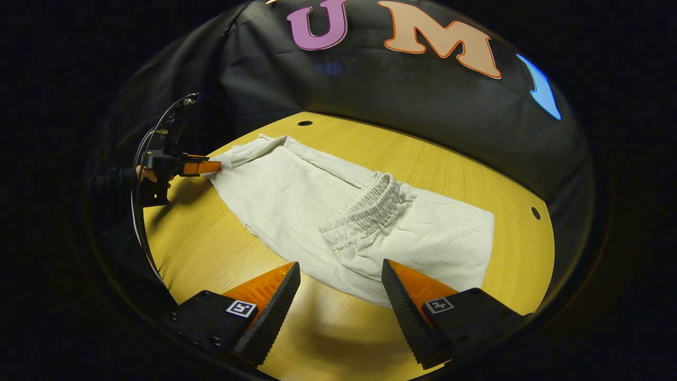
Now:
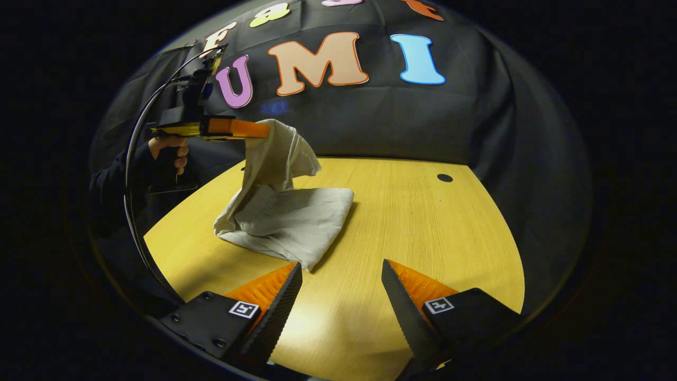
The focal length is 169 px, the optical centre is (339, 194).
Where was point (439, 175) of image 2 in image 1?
[532, 208]
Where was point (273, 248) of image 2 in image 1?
hidden
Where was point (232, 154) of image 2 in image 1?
[286, 103]
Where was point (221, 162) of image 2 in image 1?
[270, 110]
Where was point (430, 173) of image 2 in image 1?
[525, 200]
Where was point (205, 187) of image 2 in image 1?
[241, 138]
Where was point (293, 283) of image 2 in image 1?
on the gripper
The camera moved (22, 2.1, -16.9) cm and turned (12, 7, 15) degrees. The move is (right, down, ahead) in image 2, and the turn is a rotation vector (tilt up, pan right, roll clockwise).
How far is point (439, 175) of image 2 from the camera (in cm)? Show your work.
Match in image 1: (532, 208)
Lens distortion: too large to triangulate
Depth by eye ~ 49.3 cm
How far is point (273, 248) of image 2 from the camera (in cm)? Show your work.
Match in image 1: hidden, so can't triangulate
Depth by eye ~ 29.5 cm
